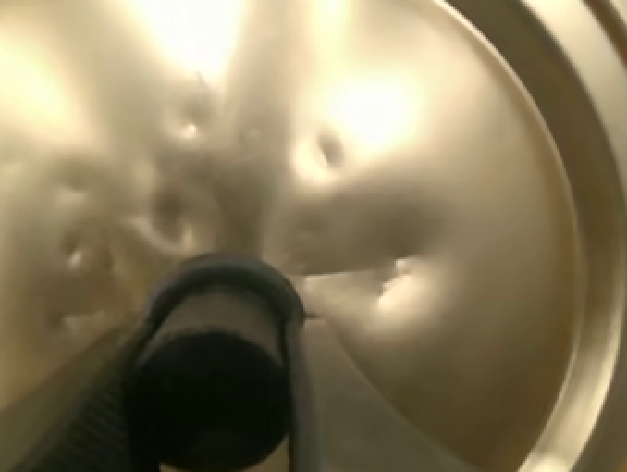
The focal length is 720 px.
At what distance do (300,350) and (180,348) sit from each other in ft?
0.061

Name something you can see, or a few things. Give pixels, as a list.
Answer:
- gold lid (444, 119)

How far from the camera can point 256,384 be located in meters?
0.109

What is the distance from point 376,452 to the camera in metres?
0.074

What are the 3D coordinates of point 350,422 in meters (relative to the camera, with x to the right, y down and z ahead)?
(0.004, 0.021, 0.083)

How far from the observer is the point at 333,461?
2.80 inches

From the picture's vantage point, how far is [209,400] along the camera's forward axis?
0.110 metres

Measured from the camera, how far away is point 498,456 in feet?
0.493

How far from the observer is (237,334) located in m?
0.108

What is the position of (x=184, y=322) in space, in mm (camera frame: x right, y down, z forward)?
(-20, 13, 111)

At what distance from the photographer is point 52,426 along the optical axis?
84mm

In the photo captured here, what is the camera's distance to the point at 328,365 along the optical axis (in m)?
0.105
